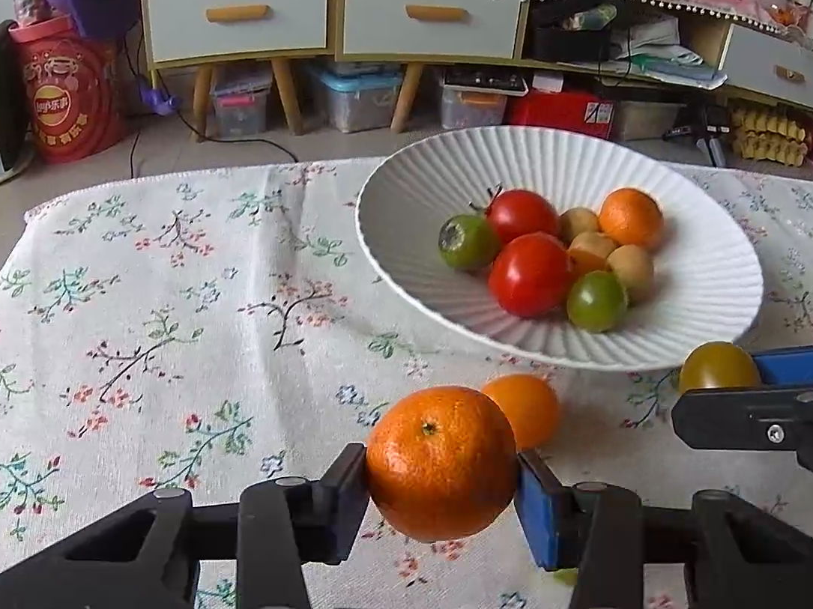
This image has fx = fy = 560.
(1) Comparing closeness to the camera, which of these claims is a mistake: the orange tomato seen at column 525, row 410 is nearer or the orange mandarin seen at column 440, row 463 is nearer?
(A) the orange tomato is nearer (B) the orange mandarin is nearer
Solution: (A) the orange tomato is nearer
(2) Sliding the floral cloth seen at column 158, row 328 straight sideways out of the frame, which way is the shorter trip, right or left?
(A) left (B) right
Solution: (A) left
